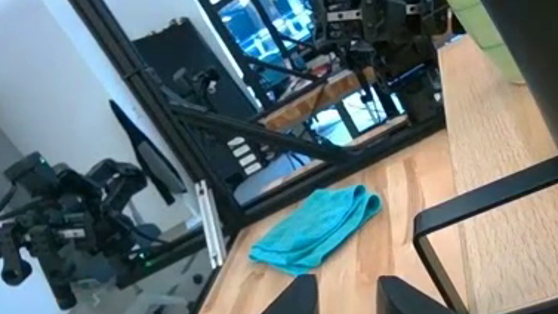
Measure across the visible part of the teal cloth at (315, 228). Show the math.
True span ≈ 15.6 cm
Opposite edges: (273, 266), (363, 187)
Apparent span = √((363 − 273)² + (266 − 187)²) = 120 px
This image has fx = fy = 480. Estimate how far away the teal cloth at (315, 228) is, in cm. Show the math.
Distance = focal length × true span / apparent span = 480 × 15.6 / 120 = 62.4 cm
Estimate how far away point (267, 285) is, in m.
0.59
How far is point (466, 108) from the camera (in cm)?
27.9
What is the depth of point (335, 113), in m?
1.77
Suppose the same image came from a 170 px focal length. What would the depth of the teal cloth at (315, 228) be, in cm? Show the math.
Distance = focal length × true span / apparent span = 170 × 15.6 / 120 = 22.1 cm
